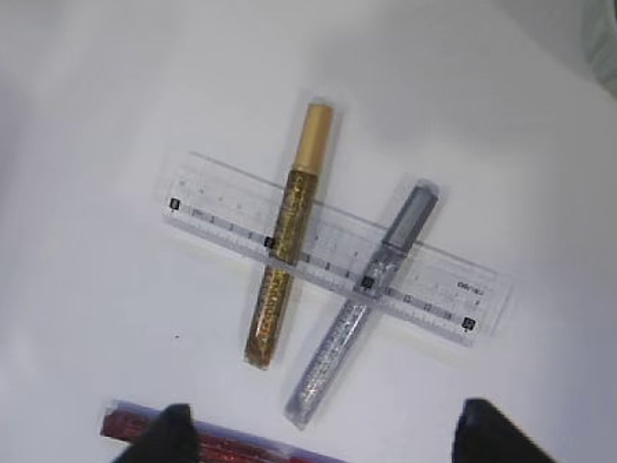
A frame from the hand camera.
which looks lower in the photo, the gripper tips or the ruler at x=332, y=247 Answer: The gripper tips.
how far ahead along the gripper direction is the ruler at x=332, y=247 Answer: 20.6 cm.
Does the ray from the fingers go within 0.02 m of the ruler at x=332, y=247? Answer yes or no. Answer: No.
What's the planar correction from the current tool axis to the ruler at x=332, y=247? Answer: Right: 0.9 cm, then down: 4.9 cm.
